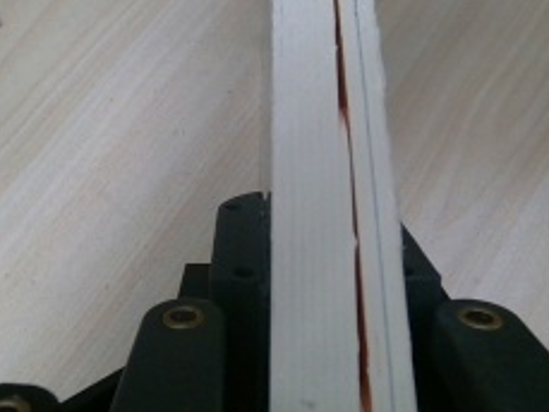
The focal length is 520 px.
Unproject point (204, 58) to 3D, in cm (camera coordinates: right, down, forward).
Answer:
(-2.9, -6.1, 21.7)

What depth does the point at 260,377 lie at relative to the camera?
0.078m

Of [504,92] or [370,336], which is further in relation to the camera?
[504,92]

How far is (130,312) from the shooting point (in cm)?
18.2

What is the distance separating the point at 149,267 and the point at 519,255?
0.451ft

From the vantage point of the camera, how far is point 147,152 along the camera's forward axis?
0.663ft

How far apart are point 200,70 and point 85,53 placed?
0.049 m

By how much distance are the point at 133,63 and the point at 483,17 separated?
152mm

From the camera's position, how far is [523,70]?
0.223 m

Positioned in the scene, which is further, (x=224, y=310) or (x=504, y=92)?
(x=504, y=92)

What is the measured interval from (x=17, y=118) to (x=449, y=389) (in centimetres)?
19.4

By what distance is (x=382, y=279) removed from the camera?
2.93 inches

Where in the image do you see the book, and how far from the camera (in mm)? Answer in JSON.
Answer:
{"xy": [324, 166], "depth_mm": 82}

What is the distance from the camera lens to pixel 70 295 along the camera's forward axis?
0.183 meters

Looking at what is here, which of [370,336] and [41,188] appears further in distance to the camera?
[41,188]

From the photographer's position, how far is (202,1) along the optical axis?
226 mm

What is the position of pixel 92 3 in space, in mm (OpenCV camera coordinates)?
(-79, -88, 223)

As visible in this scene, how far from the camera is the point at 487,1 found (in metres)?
0.234
